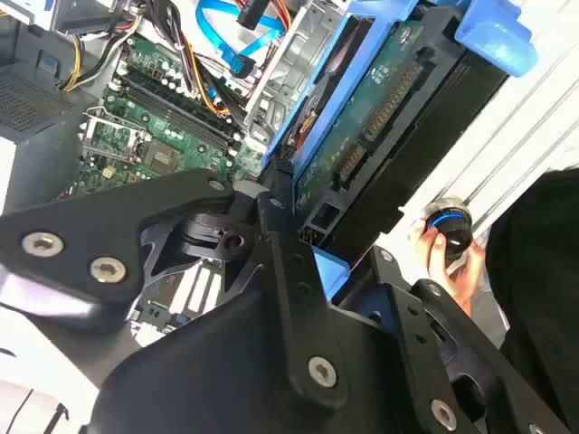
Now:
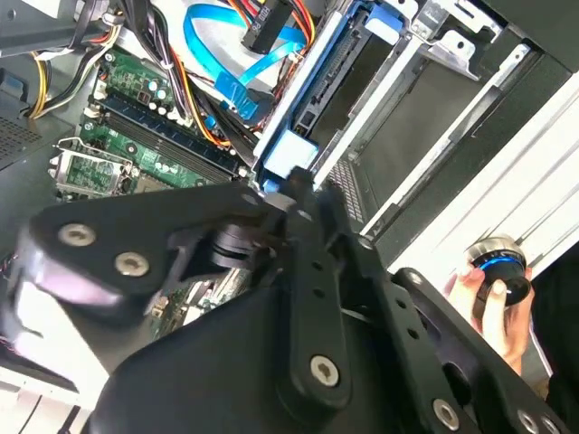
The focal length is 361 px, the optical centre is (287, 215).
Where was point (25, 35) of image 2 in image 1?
[79, 21]
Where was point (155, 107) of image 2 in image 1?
[166, 82]
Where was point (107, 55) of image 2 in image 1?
[128, 40]
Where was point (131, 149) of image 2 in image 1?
[145, 118]
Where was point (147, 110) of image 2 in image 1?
[159, 85]
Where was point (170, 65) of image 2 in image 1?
[182, 46]
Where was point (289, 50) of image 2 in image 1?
[273, 36]
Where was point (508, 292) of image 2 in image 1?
[455, 243]
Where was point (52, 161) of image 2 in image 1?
[81, 126]
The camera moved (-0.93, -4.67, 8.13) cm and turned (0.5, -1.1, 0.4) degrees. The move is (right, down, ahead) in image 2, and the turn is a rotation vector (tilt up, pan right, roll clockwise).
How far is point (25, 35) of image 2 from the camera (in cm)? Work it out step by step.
In image 1: (79, 21)
Lens distortion: small
Without the rotation = (79, 21) rotated by (-0.5, 1.1, -0.4) degrees = (88, 29)
Parallax in x = 88 - 25 = 63 px
Pixels from centre = 88 - 287 = -199 px
Depth = (focal length * move right - pixels from centre * move ahead) / parallax = (361 * (-0.93) - (-199) * 8.13) / 63 = (-335.73 - (-1617.87)) / 63 = 1282.14 / 63 = 20.4 cm
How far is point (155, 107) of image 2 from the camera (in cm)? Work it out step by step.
In image 1: (166, 82)
Lens distortion: small
Without the rotation = (166, 82) rotated by (-0.5, 1.1, -0.4) degrees = (173, 87)
Parallax in y = 87 - 107 = -20 px
Pixels from centre = 87 - 215 = -128 px
Depth = (focal length * move down - pixels from centre * move ahead) / parallax = (361 * (-4.67) - (-128) * 8.13) / (-20) = (-1685.87 - (-1040.64)) / (-20) = -645.23 / (-20) = 32.3 cm
